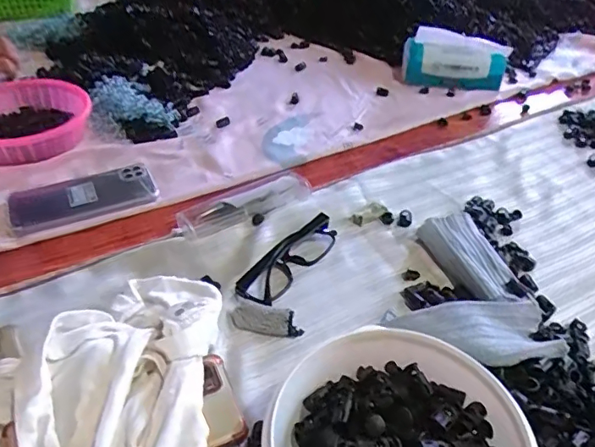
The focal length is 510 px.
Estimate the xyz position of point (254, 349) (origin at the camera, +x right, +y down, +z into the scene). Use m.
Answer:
(-0.039, 0.113, 0.462)

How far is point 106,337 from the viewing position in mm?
430

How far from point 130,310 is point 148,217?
0.20 meters

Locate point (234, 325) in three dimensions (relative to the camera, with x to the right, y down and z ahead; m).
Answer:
(-0.059, 0.095, 0.481)

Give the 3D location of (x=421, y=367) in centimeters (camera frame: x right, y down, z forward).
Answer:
(9.2, 10.7, 38.1)

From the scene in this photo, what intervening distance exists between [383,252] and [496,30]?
2.126ft

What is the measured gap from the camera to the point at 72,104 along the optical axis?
88.1cm

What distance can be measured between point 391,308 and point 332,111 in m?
0.41

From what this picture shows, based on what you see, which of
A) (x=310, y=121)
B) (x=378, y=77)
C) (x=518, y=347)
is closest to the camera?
(x=518, y=347)

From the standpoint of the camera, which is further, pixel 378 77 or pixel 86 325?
pixel 378 77

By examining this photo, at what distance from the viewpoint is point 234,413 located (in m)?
0.40

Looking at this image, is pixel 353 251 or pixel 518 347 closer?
pixel 518 347

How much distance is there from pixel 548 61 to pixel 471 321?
711 mm

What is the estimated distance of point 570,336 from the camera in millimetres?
456

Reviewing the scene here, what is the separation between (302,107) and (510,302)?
501 millimetres

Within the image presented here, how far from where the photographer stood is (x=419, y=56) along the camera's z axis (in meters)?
0.85

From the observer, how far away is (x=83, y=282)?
53.5 centimetres

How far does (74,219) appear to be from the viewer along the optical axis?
25.38 inches

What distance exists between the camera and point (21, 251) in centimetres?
62.8

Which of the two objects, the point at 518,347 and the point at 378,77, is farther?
the point at 378,77

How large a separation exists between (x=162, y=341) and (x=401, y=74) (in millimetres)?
673

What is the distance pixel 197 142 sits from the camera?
75.5 cm

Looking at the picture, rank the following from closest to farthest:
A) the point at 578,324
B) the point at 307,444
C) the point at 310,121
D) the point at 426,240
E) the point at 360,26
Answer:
the point at 307,444 → the point at 578,324 → the point at 426,240 → the point at 310,121 → the point at 360,26
